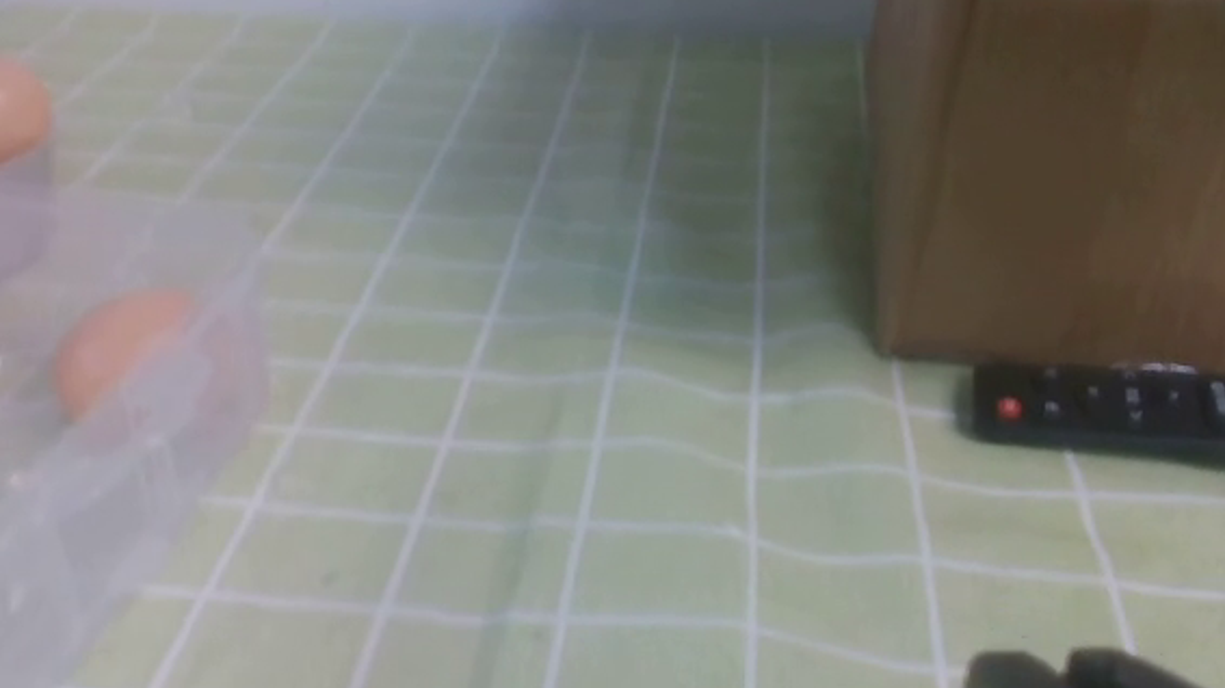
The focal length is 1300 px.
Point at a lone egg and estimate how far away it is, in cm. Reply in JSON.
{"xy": [120, 342], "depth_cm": 36.7}
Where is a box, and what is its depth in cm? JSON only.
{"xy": [33, 505], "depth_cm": 27.6}
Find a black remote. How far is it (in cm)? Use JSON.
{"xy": [1122, 407], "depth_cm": 40.1}
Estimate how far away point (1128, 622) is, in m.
0.333
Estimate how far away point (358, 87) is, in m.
0.647
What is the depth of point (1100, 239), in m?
0.393
